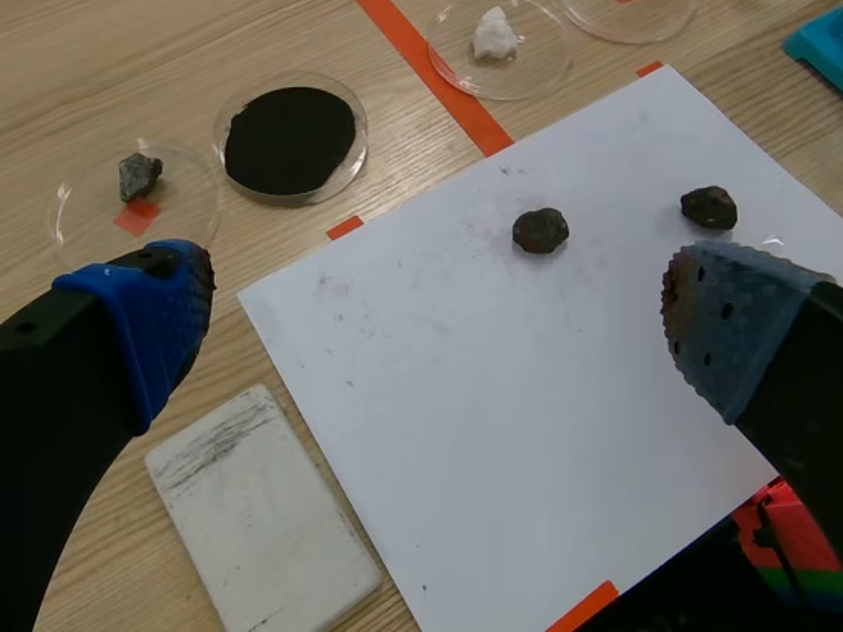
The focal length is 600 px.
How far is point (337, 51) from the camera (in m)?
0.38
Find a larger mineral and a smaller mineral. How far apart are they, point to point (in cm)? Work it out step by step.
Larger mineral: pixel (139, 172), depth ≈ 32.3 cm
Smaller mineral: pixel (540, 230), depth ≈ 30.5 cm
Difference in the image plane ≈ 21.4 cm
Depth difference = 32.3 − 30.5 = 1.8 cm
Distance = √(difference in the image plane² + depth difference²) = √(21.4² + 1.8²) = 21.5 cm
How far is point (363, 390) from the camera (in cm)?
28.7
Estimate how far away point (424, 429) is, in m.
0.28
